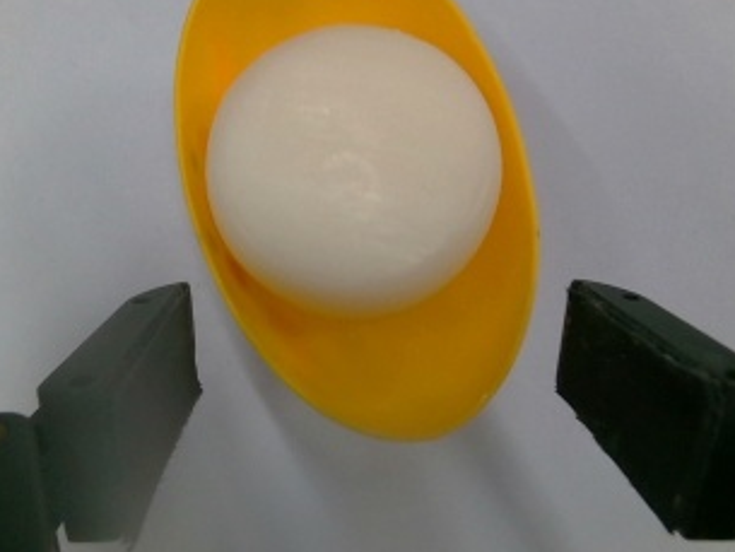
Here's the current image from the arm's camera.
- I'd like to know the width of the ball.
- Probably around 6.0 cm.
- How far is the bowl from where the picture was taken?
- Its depth is about 11.3 cm.
